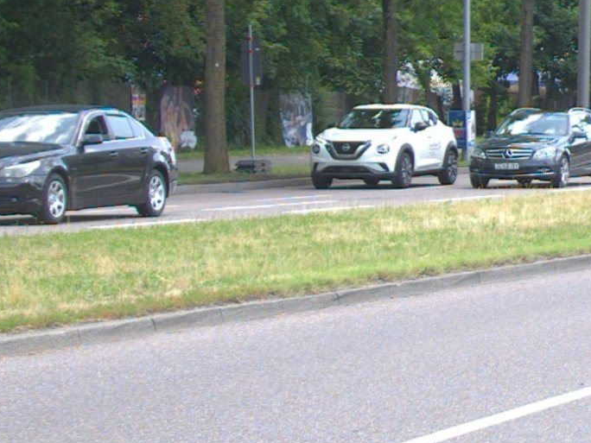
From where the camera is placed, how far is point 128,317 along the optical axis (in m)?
17.4

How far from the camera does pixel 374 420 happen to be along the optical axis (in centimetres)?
1386

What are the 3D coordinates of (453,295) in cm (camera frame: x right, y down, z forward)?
(115, 54, 2162)

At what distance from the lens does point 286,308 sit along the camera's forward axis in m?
19.5

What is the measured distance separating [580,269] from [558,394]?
988 centimetres

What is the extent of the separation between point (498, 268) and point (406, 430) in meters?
10.1

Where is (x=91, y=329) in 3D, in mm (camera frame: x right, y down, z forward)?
(-1165, 612, 17010)

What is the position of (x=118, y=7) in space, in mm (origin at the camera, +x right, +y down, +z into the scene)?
(-3763, -4546, 63354)

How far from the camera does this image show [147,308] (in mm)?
17951

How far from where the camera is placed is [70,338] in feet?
55.0

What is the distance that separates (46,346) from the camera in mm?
16405

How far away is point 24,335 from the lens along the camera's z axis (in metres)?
16.3

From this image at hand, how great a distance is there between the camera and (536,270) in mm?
24226

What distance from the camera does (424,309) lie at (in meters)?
20.3
